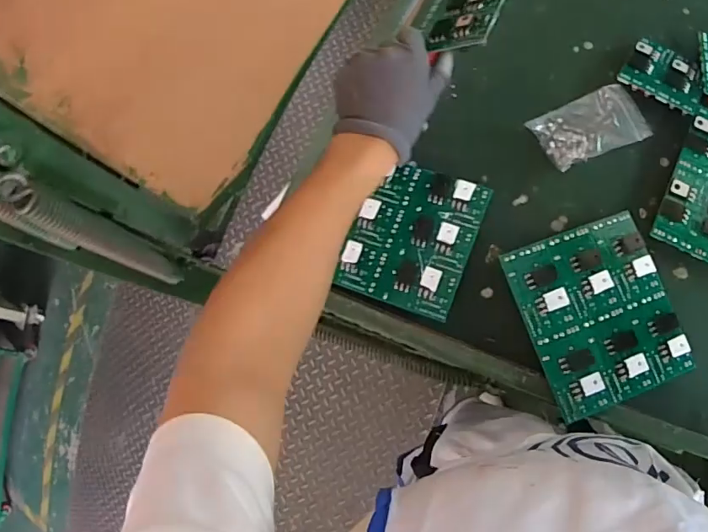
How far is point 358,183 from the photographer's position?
39.7cm

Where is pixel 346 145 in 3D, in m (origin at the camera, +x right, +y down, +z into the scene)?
(-0.009, -0.093, 0.404)

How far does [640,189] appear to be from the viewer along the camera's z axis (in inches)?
18.05

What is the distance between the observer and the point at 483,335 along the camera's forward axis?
1.583 ft

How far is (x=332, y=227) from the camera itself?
0.386 meters

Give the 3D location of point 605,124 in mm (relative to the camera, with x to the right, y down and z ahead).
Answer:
(240, -144, 459)

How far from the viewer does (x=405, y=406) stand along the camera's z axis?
451 mm

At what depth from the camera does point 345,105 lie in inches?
16.67

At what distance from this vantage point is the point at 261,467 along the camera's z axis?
0.882 ft

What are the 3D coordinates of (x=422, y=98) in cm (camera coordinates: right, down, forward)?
(5.2, -13.9, 41.7)

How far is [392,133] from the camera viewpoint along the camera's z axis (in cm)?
41.1

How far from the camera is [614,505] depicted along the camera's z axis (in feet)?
0.723
